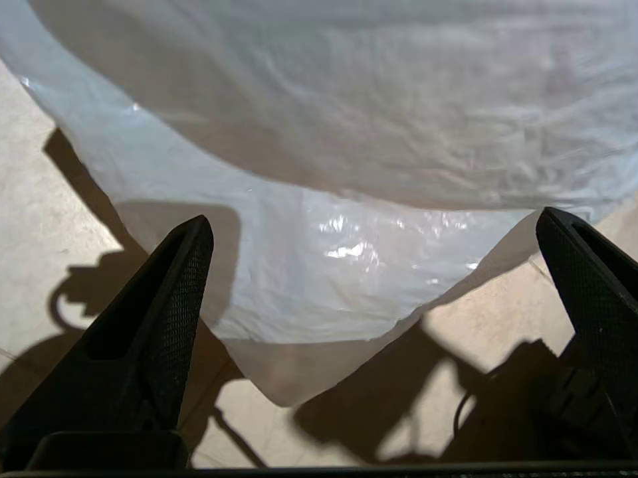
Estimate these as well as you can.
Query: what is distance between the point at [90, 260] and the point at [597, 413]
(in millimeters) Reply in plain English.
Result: The point at [90, 260] and the point at [597, 413] sit about 408mm from each other.
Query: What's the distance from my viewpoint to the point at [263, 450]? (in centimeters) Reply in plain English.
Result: The range from the camera to the point at [263, 450] is 34.6cm.
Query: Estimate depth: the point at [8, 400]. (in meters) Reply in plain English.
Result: Measured from the camera, the point at [8, 400] is 0.289m away.
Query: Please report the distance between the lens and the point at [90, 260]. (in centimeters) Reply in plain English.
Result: The point at [90, 260] appears at a camera distance of 30.4cm.
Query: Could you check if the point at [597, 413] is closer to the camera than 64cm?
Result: yes
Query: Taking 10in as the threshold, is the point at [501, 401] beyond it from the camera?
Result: yes
